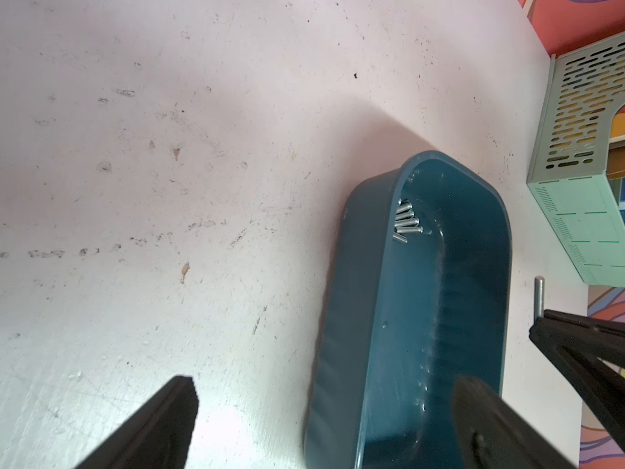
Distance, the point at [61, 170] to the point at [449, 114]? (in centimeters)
roughly 34.2 centimeters

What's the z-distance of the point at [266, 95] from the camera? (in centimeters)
roughly 20.5 centimeters

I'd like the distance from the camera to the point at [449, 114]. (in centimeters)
roughly 33.1 centimeters

